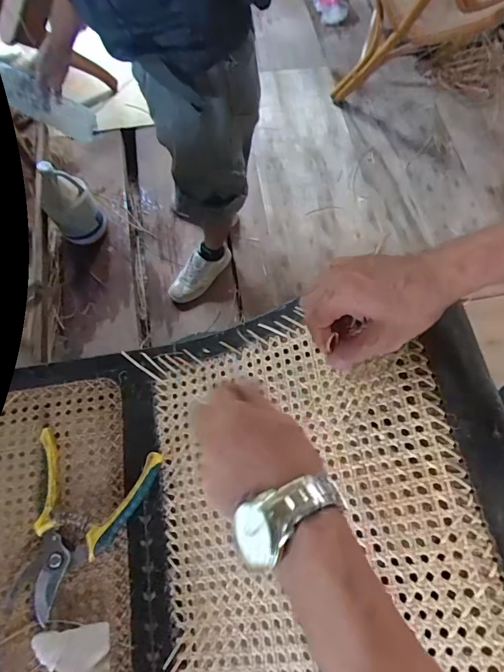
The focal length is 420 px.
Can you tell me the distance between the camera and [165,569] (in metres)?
0.436

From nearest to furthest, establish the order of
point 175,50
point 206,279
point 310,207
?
point 175,50 < point 206,279 < point 310,207

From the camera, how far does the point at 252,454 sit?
27.8 cm

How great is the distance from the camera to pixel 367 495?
37.5 cm

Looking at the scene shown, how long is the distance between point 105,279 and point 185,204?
51.3 cm

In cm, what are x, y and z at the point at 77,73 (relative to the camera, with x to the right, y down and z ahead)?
(-72.0, -108.5, 171.5)

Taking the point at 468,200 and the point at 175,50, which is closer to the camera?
the point at 175,50

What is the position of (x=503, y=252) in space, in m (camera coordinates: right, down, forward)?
(0.191, -0.063, 0.316)

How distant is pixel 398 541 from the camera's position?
353 millimetres

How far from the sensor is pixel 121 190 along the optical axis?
169.3 centimetres

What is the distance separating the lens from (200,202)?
3.349 ft

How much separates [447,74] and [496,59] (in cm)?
17.0

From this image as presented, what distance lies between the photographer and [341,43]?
174.1 cm

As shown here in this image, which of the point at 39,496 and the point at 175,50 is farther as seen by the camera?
the point at 175,50

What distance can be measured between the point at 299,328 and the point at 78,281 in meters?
1.176

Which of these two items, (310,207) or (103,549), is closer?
(103,549)

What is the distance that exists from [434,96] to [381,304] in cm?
165.5

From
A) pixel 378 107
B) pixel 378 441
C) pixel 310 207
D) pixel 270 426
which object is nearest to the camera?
pixel 270 426

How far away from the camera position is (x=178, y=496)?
0.457 metres

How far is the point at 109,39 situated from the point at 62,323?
87.9 cm

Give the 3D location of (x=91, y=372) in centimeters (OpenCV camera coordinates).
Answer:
(-19.9, 4.6, 51.6)

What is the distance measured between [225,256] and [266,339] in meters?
0.952

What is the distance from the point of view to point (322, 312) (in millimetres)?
380
